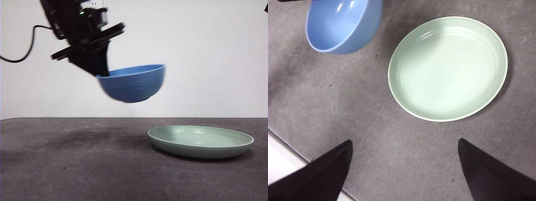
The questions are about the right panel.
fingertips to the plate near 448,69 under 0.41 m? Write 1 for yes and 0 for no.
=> 1
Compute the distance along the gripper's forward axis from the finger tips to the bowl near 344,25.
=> 25.3 cm or so.
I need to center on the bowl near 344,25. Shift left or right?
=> left
